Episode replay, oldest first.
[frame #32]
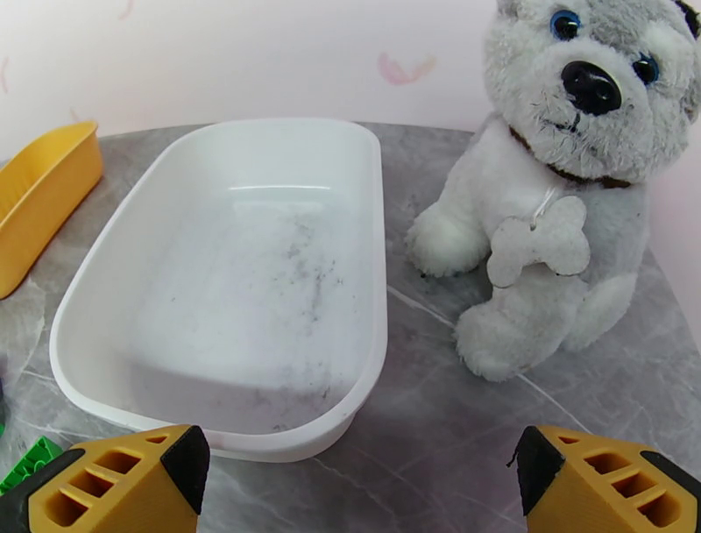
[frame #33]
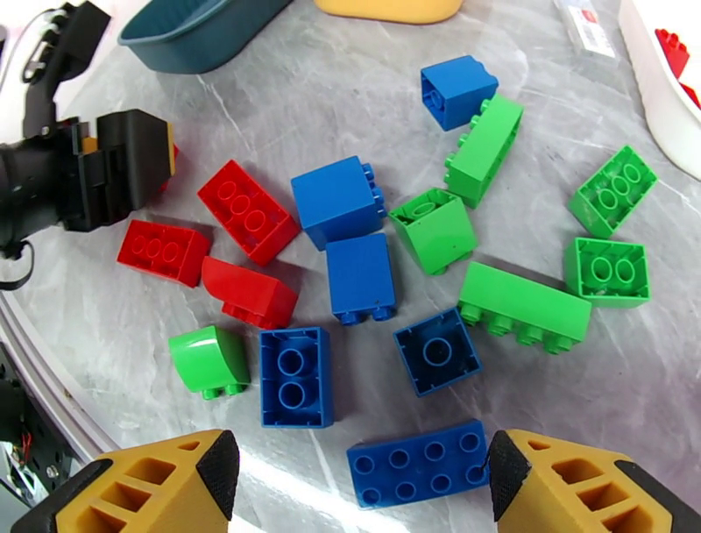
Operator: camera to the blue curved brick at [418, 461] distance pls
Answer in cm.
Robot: 14.6 cm
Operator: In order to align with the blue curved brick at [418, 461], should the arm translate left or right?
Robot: right
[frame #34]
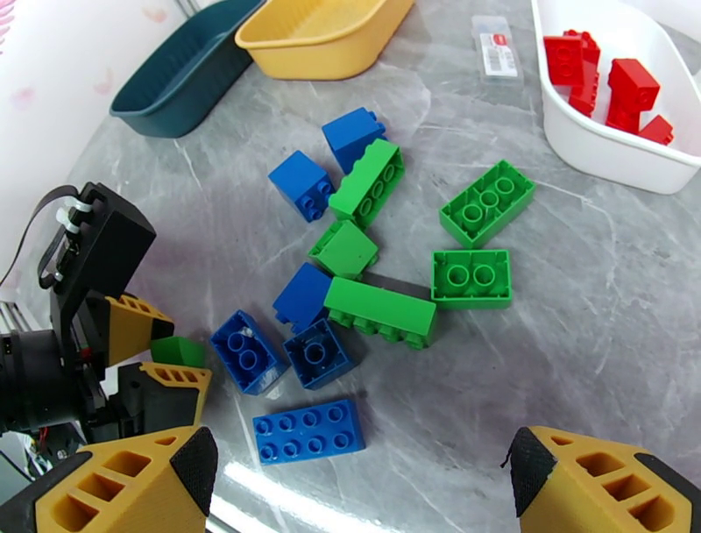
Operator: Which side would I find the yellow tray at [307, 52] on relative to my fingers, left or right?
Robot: left
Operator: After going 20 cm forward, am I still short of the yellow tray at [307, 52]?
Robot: yes
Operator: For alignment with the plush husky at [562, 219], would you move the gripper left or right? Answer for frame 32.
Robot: right
